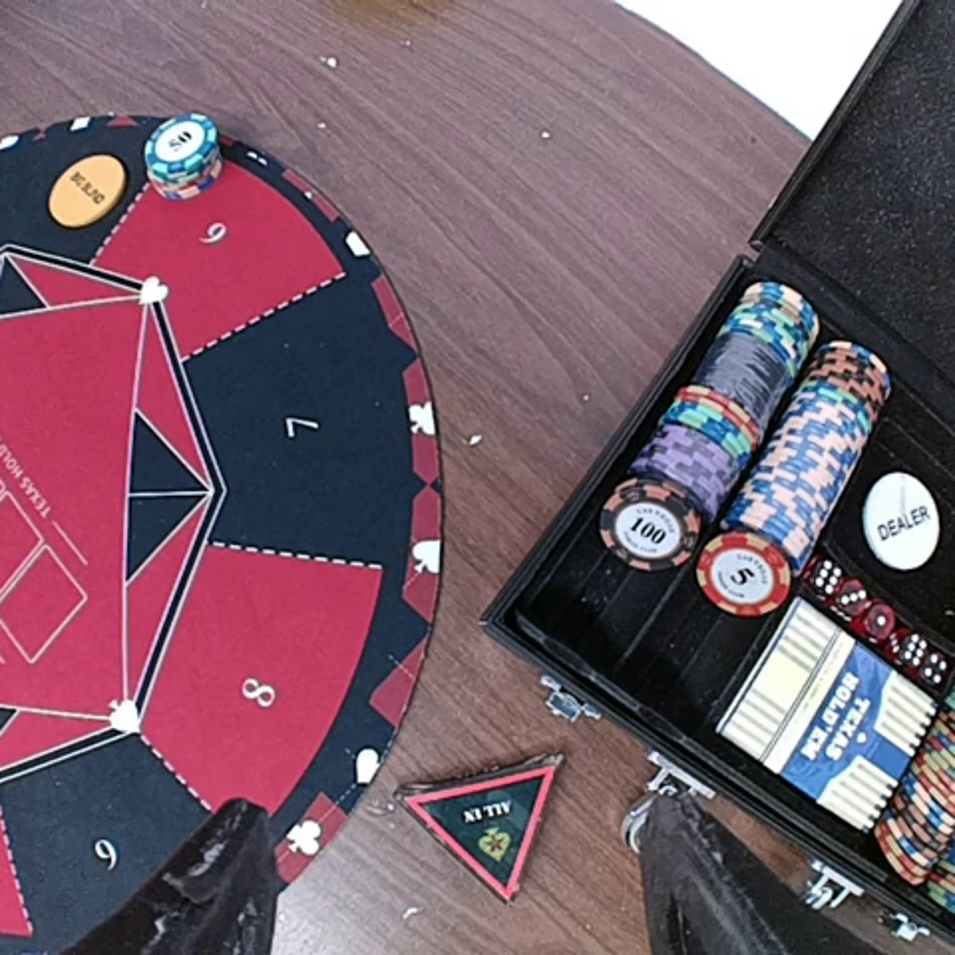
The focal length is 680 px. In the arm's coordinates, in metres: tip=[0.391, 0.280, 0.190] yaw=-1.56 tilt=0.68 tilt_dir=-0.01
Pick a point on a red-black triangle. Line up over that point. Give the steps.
Red-black triangle: at (484, 816)
Spot straight below the gripper: (451, 722)
Error right in the image ≈ 0.013 m
Error up in the image ≈ -0.039 m
Image right, in the arm's axes = (cos(yaw), sin(yaw)) = (cos(-1.56), sin(-1.56)) = (0.011, -1.000)
Image up, in the arm's axes = (-sin(yaw), cos(yaw)) = (1.000, 0.011)
Move = error right × image right + error up × image up = 0.013 × (0.011, -1.000) + (-0.039) × (1.000, 0.011) = (-0.039, -0.013) m
Target = tip + move = (0.391, 0.280) + (-0.039, -0.013) = (0.352, 0.267) m
Distance to move = √((-0.039)² + (-0.013)²) = 0.041 m
Lined up before moving (within 0.02 m)? 0.041 ≥ 0.02, so no
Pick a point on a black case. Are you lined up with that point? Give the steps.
Black case: at (922, 223)
Spot straight below the gripper: (451, 722)
Error right in the image ≈ 0.204 m
Error up in the image ≈ 0.185 m
Image right, in the arm's axes = (cos(yaw), sin(yaw)) = (cos(-1.56), sin(-1.56)) = (0.011, -1.000)
Image up, in the arm's axes = (-sin(yaw), cos(yaw)) = (1.000, 0.011)
Move = error right × image right + error up × image up = 0.204 × (0.011, -1.000) + 0.185 × (1.000, 0.011) = (0.187, -0.202) m
Target = tip + move = (0.391, 0.280) + (0.187, -0.202) = (0.578, 0.078) m
Distance to move = √(0.187² + (-0.202)²) = 0.275 m
Lined up (within 0.02 m)? 0.275 ≥ 0.02, so no
